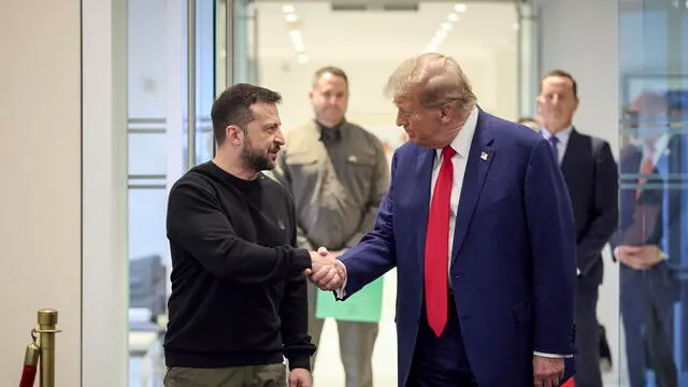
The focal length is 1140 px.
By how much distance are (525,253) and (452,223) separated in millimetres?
222

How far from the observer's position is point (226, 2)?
570 centimetres

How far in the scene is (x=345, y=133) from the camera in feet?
19.3

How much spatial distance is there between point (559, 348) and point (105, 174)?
1.87m

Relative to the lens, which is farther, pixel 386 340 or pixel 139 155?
pixel 386 340

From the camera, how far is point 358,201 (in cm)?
582

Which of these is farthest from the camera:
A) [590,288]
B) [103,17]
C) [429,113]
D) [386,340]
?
[386,340]

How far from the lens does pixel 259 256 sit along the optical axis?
3088 millimetres

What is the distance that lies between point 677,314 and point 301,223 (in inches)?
76.1

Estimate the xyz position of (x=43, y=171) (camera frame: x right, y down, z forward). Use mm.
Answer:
(-1113, -82, 4238)

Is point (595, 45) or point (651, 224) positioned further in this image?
point (595, 45)

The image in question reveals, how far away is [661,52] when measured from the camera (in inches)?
220

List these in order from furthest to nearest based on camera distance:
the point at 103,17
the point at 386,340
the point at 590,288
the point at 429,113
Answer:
the point at 386,340 → the point at 590,288 → the point at 103,17 → the point at 429,113

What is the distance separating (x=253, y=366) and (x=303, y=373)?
211 millimetres

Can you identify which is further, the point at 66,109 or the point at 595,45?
the point at 595,45

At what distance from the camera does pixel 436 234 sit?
10.7 ft

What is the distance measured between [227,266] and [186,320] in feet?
0.80

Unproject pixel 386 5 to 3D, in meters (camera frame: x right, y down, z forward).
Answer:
(0.42, -1.85, 11.30)

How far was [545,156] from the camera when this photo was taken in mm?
3184

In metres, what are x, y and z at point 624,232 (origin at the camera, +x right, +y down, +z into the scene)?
(1.40, 0.20, 5.73)

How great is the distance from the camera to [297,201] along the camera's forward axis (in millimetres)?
5840

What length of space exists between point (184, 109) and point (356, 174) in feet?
4.74

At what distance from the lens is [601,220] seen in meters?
5.47
